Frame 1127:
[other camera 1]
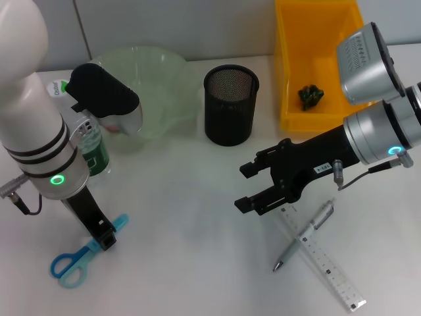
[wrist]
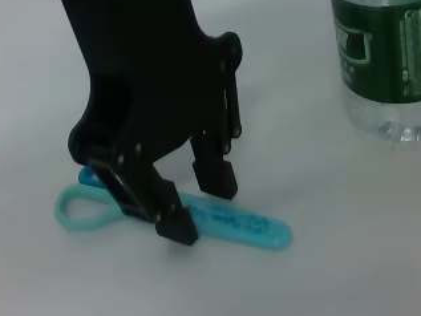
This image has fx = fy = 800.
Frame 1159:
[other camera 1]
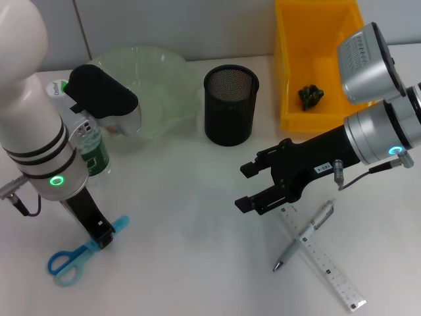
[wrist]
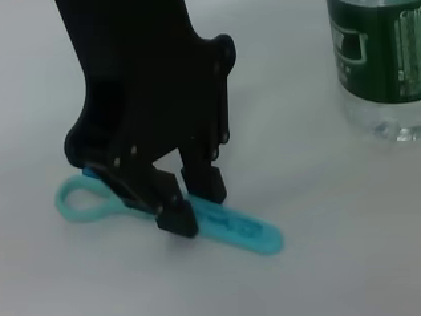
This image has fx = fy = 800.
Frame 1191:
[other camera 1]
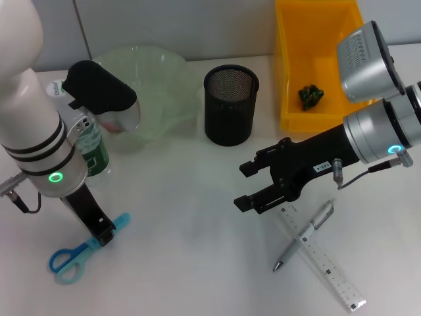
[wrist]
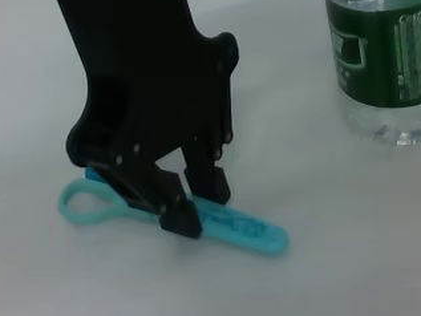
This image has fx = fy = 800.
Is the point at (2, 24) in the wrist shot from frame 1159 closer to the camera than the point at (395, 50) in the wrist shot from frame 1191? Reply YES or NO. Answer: NO.
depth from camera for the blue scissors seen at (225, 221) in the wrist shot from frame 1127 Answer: Approx. 366 millimeters.
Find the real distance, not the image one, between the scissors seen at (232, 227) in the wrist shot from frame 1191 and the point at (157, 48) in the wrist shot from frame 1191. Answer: Approx. 102 millimeters.
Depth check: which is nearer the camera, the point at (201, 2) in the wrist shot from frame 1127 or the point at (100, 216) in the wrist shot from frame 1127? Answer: The point at (100, 216) in the wrist shot from frame 1127.
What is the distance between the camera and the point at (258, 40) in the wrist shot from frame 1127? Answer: Approx. 479 millimeters.
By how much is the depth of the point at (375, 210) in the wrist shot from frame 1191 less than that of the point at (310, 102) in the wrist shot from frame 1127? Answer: 63 millimeters.
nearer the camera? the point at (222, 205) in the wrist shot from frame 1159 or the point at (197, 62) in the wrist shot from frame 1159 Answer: The point at (197, 62) in the wrist shot from frame 1159.
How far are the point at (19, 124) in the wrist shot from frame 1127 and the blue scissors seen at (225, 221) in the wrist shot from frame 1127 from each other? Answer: Approx. 164 millimeters.
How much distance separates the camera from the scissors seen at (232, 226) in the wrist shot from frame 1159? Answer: Approx. 364 millimeters.
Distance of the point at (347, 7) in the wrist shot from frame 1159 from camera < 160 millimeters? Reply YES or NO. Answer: NO.
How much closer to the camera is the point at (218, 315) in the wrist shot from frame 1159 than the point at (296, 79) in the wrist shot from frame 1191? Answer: 107 millimeters.
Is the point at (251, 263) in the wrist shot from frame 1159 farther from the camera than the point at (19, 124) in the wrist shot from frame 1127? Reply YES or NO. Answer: NO.
